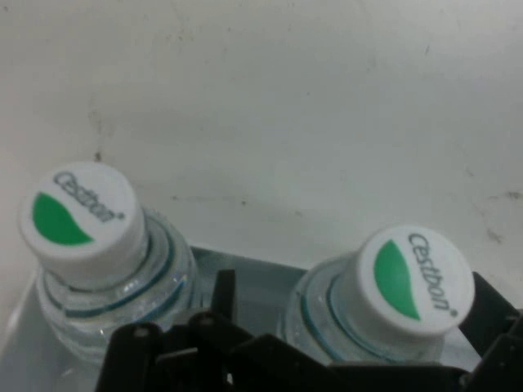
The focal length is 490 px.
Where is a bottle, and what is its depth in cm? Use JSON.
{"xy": [118, 267], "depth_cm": 13.9}
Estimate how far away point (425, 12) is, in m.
0.437
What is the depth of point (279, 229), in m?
0.335
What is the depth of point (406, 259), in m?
0.131
